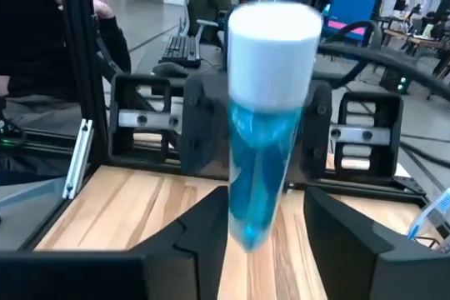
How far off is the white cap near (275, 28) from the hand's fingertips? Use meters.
0.06 m
